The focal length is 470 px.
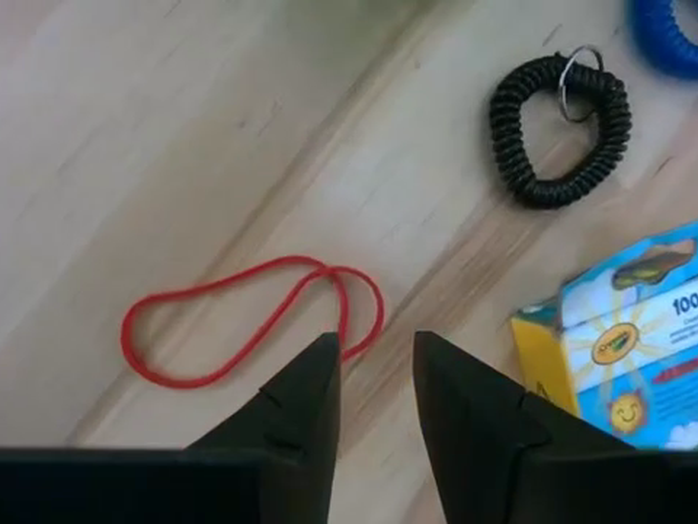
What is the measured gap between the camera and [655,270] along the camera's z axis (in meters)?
0.145

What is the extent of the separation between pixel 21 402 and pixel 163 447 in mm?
42

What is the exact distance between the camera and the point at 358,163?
0.487 feet

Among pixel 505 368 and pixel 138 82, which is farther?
pixel 505 368

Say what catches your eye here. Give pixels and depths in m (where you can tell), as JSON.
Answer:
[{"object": "small crayon box", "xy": [662, 338], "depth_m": 0.148}, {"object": "black coil band", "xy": [560, 130]}, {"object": "red rubber band", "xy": [249, 316]}]

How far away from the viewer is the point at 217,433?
0.062 metres

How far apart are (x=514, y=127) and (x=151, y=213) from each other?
4.49 inches

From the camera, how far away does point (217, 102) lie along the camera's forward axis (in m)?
0.137

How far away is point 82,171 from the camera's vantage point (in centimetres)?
13.0

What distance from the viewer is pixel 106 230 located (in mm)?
133

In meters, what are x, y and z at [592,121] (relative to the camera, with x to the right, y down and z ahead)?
(0.084, -0.049, 0.165)

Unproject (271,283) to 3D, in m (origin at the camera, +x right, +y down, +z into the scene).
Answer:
(-0.024, 0.006, 0.145)

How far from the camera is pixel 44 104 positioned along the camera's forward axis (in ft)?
0.414

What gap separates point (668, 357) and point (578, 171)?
0.066m

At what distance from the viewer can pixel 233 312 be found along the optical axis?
5.64 inches

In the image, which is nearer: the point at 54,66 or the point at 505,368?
the point at 54,66

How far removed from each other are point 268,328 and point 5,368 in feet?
0.245

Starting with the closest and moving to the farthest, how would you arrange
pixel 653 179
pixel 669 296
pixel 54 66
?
pixel 54 66
pixel 669 296
pixel 653 179
